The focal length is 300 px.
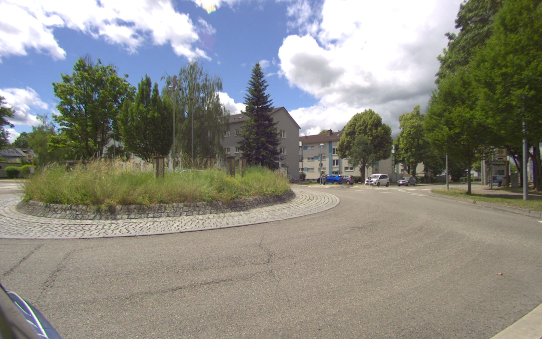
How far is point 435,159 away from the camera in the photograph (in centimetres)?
6279

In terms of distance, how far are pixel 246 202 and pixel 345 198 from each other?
266 inches

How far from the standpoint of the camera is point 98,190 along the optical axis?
9.48 m

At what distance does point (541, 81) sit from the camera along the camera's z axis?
30.7ft

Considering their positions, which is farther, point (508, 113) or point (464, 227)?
point (508, 113)

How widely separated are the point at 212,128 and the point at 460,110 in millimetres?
30897

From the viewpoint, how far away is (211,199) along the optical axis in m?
9.96

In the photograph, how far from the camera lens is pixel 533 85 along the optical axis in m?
10.5

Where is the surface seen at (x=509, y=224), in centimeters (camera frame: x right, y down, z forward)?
(683, 152, 855)

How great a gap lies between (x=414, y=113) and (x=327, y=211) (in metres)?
66.4

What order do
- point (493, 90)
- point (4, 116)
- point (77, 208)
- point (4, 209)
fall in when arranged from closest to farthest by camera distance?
point (77, 208) → point (493, 90) → point (4, 209) → point (4, 116)

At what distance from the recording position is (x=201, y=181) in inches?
451

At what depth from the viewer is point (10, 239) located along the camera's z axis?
7.14 meters

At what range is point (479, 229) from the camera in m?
7.68

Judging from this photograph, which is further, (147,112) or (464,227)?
(147,112)

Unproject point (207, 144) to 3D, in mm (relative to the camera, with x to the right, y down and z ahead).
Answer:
(-8512, -3204, 39689)

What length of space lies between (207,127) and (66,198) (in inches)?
1264

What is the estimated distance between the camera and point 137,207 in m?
9.15

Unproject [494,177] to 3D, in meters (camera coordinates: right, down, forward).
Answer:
(23.06, 0.82, 30.77)

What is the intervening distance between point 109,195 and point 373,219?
8504mm

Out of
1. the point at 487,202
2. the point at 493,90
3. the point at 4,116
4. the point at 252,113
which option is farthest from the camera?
the point at 4,116

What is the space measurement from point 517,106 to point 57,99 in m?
46.1

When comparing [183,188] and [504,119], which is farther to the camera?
[504,119]
